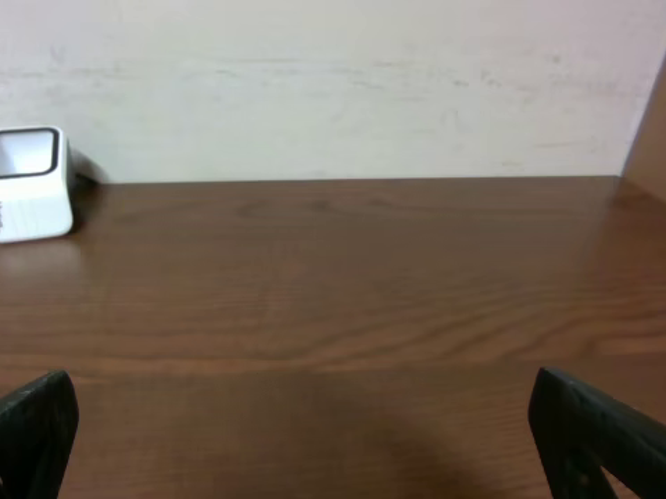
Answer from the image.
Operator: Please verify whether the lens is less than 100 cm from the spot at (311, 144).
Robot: Yes.
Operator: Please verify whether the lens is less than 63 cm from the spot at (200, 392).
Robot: Yes.
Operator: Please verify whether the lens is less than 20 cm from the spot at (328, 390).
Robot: No.
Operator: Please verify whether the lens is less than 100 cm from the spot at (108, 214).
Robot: Yes.
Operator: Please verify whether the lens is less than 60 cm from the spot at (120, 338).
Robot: Yes.
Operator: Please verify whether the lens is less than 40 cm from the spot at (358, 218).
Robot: No.
